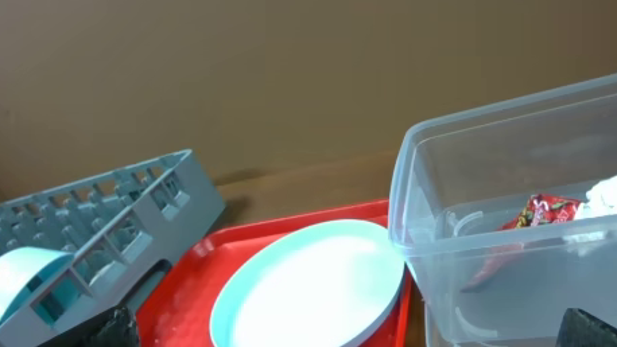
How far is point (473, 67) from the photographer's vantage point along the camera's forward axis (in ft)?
1.764

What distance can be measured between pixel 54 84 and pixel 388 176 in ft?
1.974

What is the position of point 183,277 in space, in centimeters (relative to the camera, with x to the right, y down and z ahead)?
(-14.4, 12.2, 52.6)

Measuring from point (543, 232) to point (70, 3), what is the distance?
73.3 cm

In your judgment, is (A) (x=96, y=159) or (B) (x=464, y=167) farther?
(A) (x=96, y=159)

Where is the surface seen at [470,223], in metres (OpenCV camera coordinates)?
(0.152, 0.047, 0.397)

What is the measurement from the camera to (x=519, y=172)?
1.268 ft

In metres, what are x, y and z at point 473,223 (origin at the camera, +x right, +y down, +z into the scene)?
(0.154, 0.047, 0.396)

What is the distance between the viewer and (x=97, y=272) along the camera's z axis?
0.472 m

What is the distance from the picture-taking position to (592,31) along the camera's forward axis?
0.473 m

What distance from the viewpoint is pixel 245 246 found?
1.753 feet

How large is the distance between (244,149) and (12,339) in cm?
40.7

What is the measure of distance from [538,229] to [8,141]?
976 mm

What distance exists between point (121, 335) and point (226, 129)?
24.96 inches

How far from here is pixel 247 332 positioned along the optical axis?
1.294 ft

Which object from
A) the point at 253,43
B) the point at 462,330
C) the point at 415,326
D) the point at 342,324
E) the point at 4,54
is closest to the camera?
the point at 462,330

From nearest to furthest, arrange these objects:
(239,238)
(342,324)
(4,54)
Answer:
(342,324) < (239,238) < (4,54)

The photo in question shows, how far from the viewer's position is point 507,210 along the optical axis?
1.287 ft

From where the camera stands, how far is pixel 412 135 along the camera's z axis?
0.376 metres

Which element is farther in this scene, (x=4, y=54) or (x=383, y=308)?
(x=4, y=54)

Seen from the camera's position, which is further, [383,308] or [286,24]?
[286,24]

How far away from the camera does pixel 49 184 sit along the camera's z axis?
3.020ft

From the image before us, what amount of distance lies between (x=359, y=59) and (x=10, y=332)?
0.467 m
